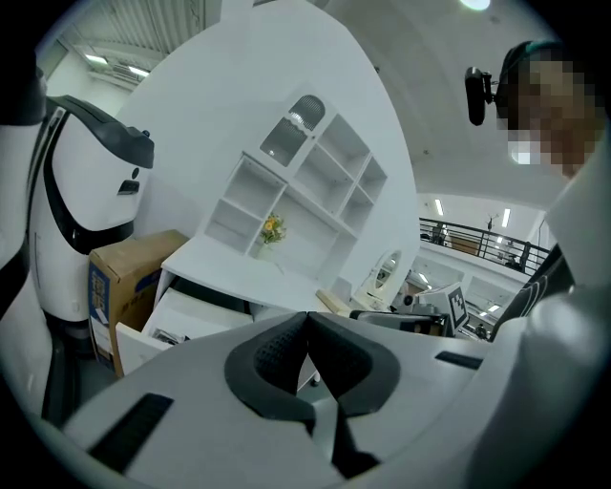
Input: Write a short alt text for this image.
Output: Fisheye view past a dark gripper toward a white desk with shelves in a bright indoor space.
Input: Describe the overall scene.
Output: A wide-angle camera looks past a dark two-fingered gripper at a white desk with open shelves, a small bunch of yellow flowers and an open drawer. A cardboard box and white robotic equipment stand on the left, and a person with a blurred face is at the upper right. Behind them is a large white indoor space with a railed upper level.
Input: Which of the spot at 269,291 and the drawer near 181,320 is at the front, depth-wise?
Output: the drawer near 181,320
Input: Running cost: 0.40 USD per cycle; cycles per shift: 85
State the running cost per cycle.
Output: The running cost is 0.40 USD per cycle.
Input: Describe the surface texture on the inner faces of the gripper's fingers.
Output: Small raised dots or bumps
